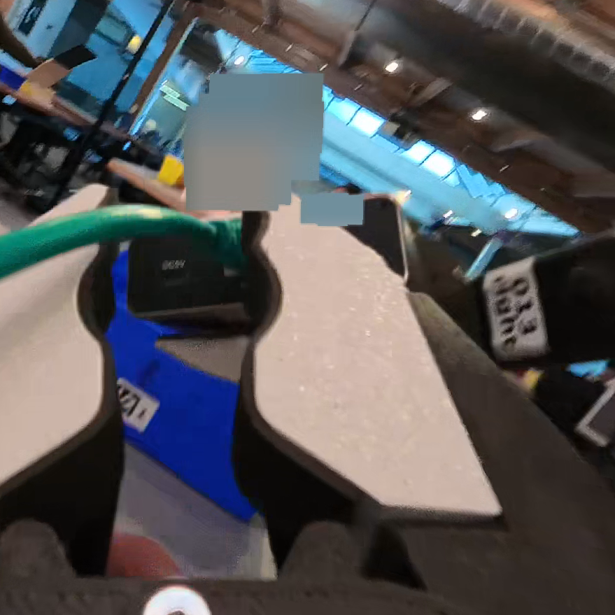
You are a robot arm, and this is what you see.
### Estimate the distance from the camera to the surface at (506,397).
Looks like 8 cm.

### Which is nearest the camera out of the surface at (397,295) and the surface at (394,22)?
The surface at (397,295) is closer to the camera.

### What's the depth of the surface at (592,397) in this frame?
246 cm from the camera.

